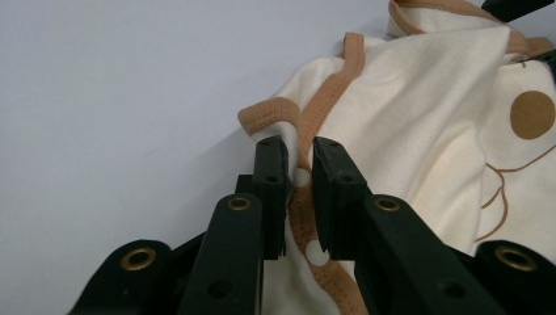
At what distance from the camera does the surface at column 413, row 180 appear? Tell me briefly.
I'd estimate 12.2 centimeters.
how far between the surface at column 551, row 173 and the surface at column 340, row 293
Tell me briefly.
Estimated: 15.1 centimeters.
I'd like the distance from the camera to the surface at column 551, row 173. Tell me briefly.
Approximately 15.8 centimeters.
